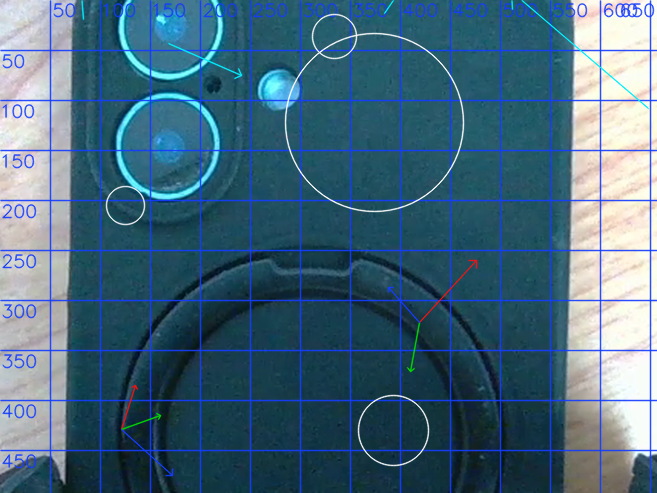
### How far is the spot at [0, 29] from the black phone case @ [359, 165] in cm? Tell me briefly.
Approximately 6.8 cm.

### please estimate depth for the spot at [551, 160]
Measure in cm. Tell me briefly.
Somewhere near 8.5 cm.

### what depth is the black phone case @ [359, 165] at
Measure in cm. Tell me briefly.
Maybe 8.7 cm.

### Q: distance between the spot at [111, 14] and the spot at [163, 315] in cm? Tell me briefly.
Just about 4.5 cm.

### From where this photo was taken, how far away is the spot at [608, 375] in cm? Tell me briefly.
Estimated at 9.4 cm.

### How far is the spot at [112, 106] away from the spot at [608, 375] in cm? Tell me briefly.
Somewhere around 8.7 cm.

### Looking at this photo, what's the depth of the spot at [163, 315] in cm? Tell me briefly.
Around 8.7 cm.

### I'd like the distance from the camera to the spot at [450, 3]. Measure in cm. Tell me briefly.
Roughly 8.8 cm from the viewpoint.

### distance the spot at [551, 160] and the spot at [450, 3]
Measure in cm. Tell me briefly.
Looks like 2.7 cm.

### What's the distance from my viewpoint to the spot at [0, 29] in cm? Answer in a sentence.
It's 10.5 cm away.

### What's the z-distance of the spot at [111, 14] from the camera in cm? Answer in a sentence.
I'd say 9.1 cm.

